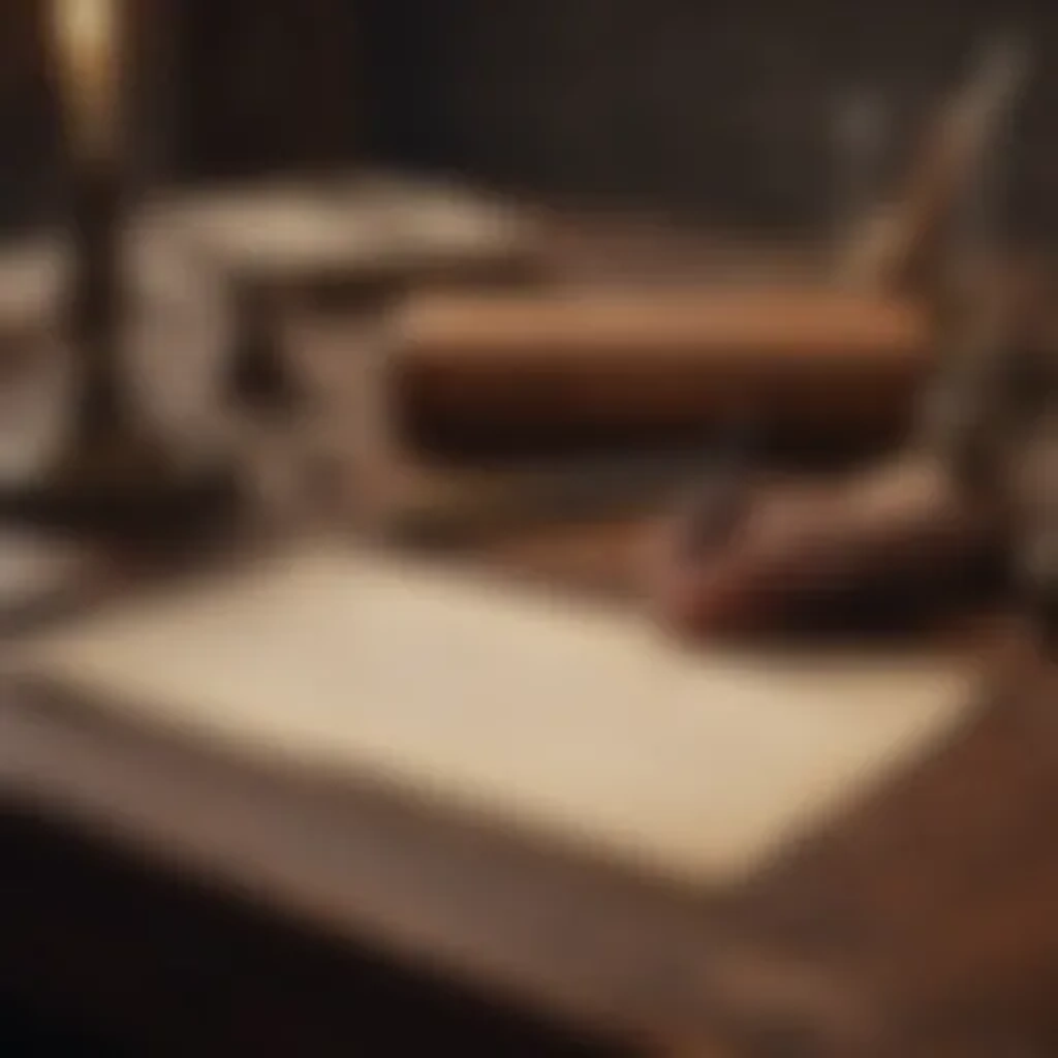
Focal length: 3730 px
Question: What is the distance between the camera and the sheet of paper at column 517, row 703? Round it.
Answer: It's about 1.2 m away.

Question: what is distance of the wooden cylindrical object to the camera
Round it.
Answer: Looks like 1.5 m.

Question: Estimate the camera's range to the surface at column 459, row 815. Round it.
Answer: Maybe 1.2 m.

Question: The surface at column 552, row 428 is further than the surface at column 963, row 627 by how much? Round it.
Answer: The surface at column 552, row 428 is farther by 0.2 m.

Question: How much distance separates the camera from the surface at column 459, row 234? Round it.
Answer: I'd say 1.9 m.

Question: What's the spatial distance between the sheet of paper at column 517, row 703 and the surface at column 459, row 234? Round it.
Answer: About 0.7 m, straight-line.

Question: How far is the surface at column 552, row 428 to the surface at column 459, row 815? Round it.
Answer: The distance is about 0.4 m.

